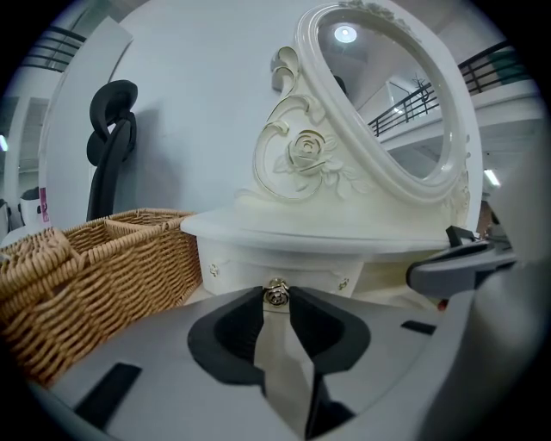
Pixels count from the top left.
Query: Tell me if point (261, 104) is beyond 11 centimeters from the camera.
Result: yes
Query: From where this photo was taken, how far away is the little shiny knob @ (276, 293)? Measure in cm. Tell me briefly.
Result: Approximately 10.6 centimeters.
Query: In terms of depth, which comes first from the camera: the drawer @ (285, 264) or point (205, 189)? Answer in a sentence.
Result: The drawer @ (285, 264) is nearer the lens.
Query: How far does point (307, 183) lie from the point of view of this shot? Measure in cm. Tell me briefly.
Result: About 20.8 centimeters.
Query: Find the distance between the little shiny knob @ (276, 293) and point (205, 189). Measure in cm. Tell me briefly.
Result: Approximately 26.1 centimeters.
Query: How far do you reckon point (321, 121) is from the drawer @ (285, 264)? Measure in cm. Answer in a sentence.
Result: They're about 23.0 centimeters apart.
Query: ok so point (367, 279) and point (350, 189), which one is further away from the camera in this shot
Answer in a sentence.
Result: I'd go with point (350, 189).
